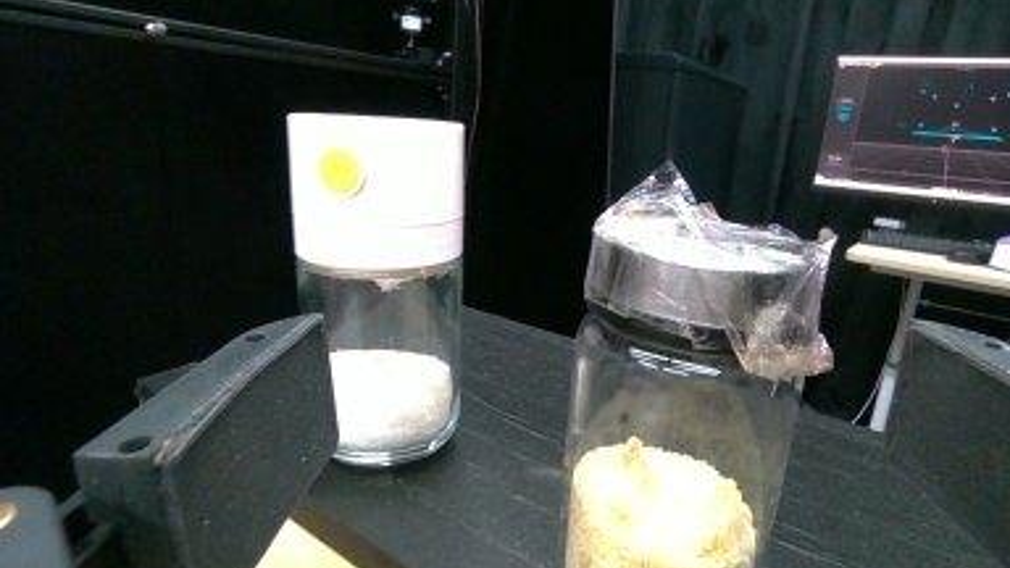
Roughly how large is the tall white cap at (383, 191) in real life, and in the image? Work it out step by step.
Actual size ≈ 5.5 cm
Edges: (293, 191), (461, 191)
Size in the image = 461 − 293 = 168 px
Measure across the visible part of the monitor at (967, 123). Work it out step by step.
Actual size ≈ 35.1 cm
Edges: (960, 204), (974, 60)
Size in the image = √((974 − 960)² + (204 − 60)²) = 145 px
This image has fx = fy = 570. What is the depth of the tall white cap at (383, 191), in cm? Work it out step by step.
Distance = focal length × actual size ÷ size in the image = 570 × 5.5 ÷ 168 = 18.7 cm
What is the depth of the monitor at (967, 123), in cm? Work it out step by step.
Distance = focal length × actual size ÷ size in the image = 570 × 35.1 ÷ 145 = 138.0 cm
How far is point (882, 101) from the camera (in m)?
1.504
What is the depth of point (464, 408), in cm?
27.0
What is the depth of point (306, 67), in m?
1.133
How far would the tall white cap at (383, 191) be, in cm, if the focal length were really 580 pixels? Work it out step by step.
Distance = focal length × actual size ÷ size in the image = 580 × 5.5 ÷ 168 = 19.0 cm
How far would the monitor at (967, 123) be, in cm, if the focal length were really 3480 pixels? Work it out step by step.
Distance = focal length × actual size ÷ size in the image = 3480 × 35.1 ÷ 145 = 842.4 cm
